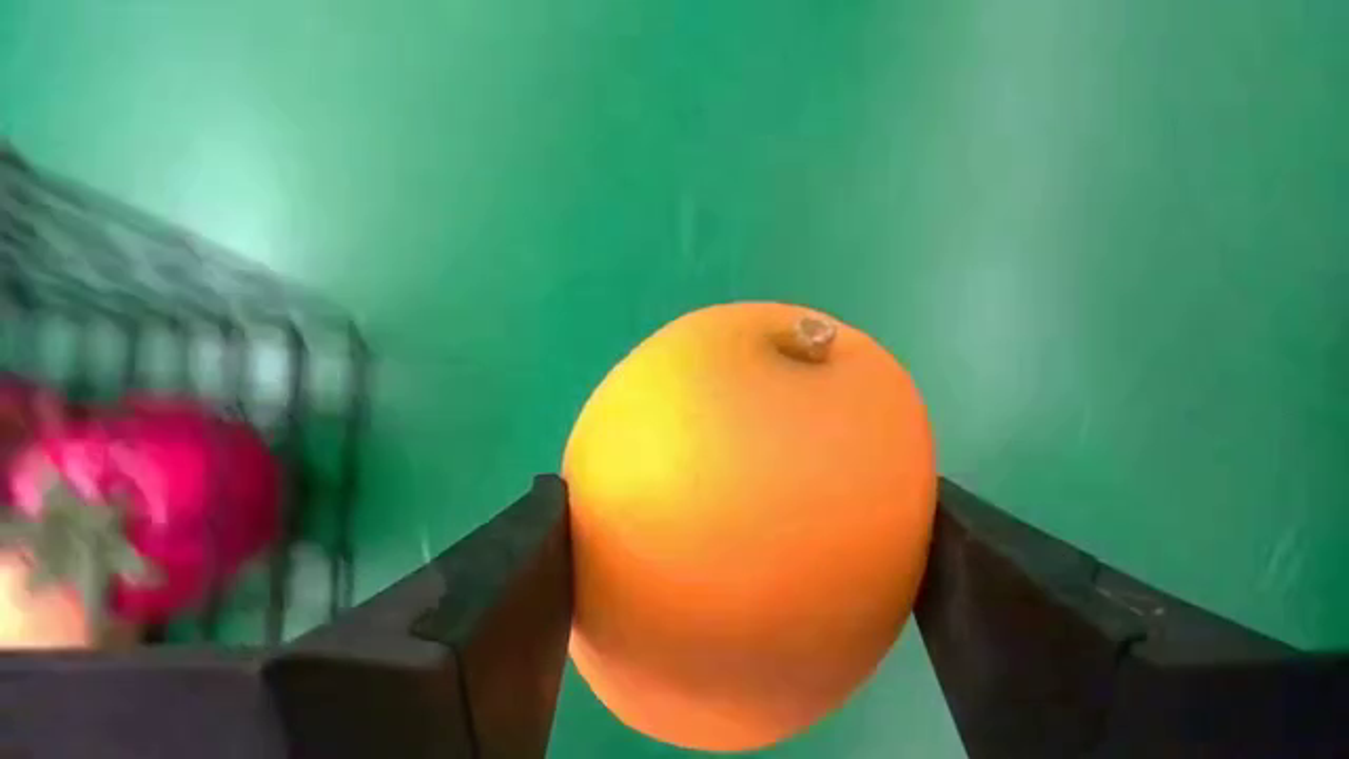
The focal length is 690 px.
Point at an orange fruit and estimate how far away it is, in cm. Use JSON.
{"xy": [751, 466], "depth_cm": 8.2}
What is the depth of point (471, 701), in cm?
6.2
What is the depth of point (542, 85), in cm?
22.5
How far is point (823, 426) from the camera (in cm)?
8.4
